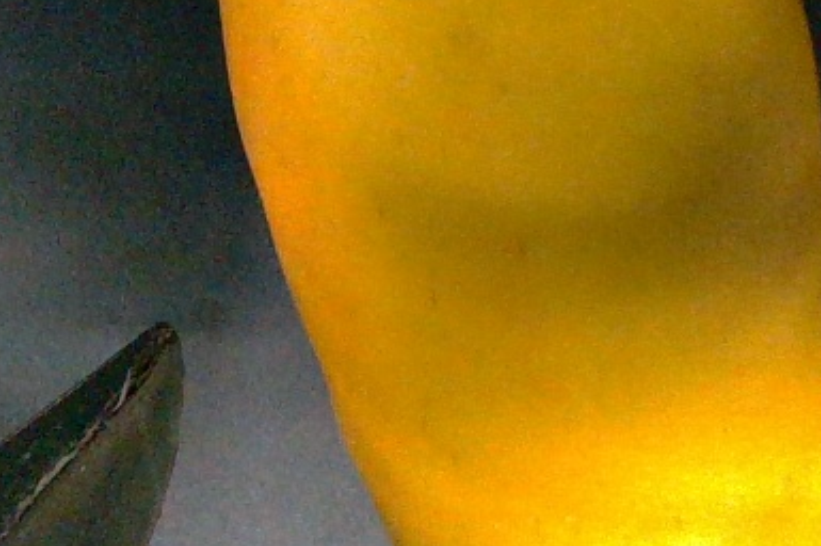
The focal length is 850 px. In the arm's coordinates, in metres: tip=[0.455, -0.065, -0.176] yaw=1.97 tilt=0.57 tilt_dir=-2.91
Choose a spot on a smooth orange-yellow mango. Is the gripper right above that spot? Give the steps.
Smooth orange-yellow mango: pixel (525, 182)
Where the gripper would land: (528, 360)
Gap right in the image ~ -0.007 m
Gap up in the image ~ 0.020 m
Image right, in the arm's axes = (cos(yaw), sin(yaw)) = (cos(1.97), sin(1.97)) = (-0.389, 0.921)
Image up, in the arm's axes = (-sin(yaw), cos(yaw)) = (-0.921, -0.389)
Move = gap right * image right + gap up * image up = -0.007 * (-0.389, 0.921) + 0.020 * (-0.921, -0.389) = (-0.016, -0.014) m
Target = tip + move = (0.455, -0.065) + (-0.016, -0.014) = (0.439, -0.079) m
Distance to move = sqrt((-0.016)**2 + (-0.014)**2) = 0.021 m
Lined up (within 0.02 m)? 0.021 >= 0.02, so no
